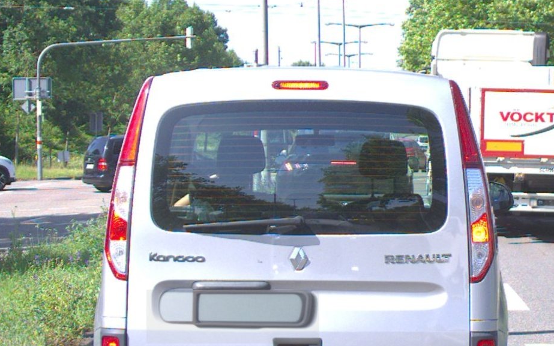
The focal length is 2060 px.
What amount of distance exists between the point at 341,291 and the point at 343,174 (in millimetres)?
463

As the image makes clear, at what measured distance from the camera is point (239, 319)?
8.22 metres

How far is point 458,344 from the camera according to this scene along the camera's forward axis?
807 centimetres

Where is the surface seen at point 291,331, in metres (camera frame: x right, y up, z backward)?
(0.06, -0.62, -8.10)

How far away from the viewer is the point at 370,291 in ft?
26.4

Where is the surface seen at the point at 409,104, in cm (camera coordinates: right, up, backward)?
(52, 27, -815)

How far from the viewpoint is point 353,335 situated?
26.5 feet

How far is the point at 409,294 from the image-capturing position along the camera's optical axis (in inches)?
318

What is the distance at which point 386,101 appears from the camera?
814 cm

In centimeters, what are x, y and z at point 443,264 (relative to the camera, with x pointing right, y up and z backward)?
(66, -36, -808)

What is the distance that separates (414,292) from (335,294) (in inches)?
12.3

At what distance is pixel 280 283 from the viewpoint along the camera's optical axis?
808 centimetres

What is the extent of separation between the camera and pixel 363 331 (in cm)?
835

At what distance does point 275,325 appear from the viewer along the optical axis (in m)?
8.13
